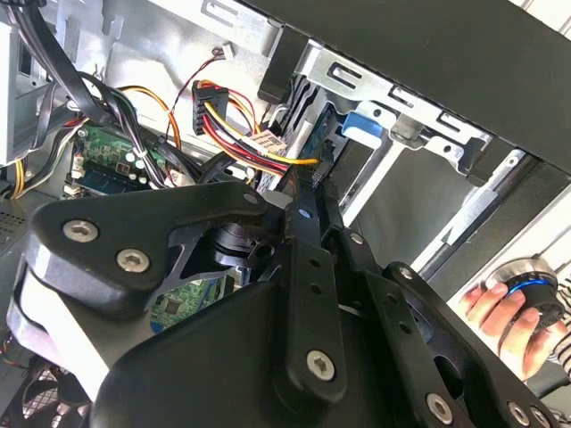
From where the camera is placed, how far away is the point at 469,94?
125 mm

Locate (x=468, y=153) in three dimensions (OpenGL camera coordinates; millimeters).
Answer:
(78, 25, -149)

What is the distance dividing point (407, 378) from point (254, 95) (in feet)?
0.879

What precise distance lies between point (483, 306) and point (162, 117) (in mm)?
392

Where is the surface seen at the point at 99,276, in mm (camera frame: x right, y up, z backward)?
(-35, -12, -66)

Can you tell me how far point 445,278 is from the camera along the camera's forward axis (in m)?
0.174

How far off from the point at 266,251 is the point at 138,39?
9.55 inches

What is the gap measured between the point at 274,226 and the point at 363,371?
0.056 m

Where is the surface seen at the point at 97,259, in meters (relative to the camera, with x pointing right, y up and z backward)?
(-0.036, -0.009, -0.068)

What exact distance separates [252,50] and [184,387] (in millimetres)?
107

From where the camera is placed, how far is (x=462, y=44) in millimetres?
116

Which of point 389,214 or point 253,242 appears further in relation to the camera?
point 389,214

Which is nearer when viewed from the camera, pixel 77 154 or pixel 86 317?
pixel 86 317

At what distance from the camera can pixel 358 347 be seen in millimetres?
82

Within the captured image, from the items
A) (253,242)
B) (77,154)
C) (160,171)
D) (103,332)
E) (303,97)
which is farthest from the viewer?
(77,154)

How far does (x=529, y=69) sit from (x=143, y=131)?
8.86 inches

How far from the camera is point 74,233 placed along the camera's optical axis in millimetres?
71

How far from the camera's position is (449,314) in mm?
106

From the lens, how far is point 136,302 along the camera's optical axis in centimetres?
6.9

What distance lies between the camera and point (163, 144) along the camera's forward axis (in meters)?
0.257

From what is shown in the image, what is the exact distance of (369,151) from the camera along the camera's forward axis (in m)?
0.160

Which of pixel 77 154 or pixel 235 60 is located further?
pixel 77 154

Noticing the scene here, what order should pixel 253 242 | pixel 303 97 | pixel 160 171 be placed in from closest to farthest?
pixel 253 242
pixel 303 97
pixel 160 171
